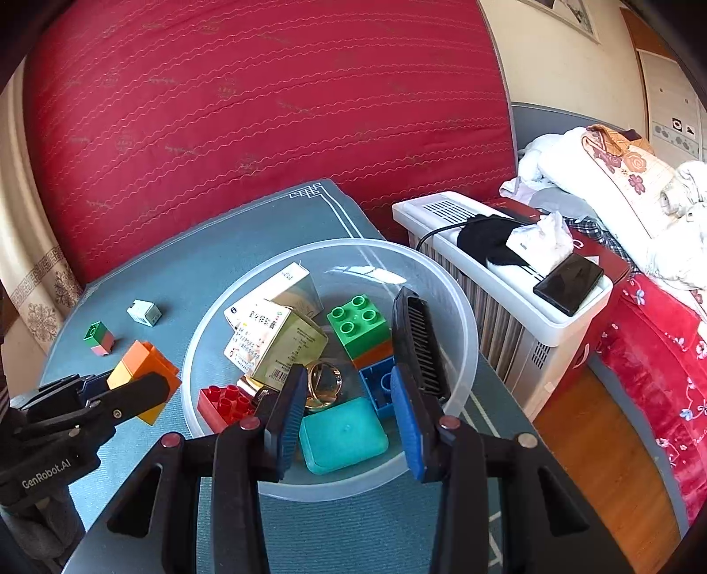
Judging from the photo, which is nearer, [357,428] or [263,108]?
[357,428]

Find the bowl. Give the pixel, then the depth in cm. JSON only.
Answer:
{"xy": [460, 309], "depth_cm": 17.4}

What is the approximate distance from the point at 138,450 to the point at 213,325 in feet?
0.487

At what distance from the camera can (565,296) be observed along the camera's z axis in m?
0.301

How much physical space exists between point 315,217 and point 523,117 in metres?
1.171

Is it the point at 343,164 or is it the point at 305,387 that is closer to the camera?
the point at 305,387

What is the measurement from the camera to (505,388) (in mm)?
163

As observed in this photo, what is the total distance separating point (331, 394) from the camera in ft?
0.570

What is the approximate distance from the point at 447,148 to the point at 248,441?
898 mm

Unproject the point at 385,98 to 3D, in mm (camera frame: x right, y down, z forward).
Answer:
(104, -566, 594)

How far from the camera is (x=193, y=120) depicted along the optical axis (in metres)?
0.489

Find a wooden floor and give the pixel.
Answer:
[610,464]

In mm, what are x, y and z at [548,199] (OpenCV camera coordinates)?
(644, -331, 655)

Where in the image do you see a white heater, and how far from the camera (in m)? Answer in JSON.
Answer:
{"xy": [508, 283], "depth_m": 0.376}

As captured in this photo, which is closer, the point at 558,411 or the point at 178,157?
the point at 178,157

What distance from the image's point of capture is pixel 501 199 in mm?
784

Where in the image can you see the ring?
(325,384)

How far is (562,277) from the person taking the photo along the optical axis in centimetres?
32.7

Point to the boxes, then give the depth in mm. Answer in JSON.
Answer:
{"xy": [274, 340], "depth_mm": 158}

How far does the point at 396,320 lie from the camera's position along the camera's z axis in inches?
7.39

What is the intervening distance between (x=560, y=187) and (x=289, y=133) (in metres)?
0.895

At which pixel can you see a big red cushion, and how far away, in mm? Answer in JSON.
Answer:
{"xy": [265, 111], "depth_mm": 537}

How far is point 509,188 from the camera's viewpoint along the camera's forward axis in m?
0.806
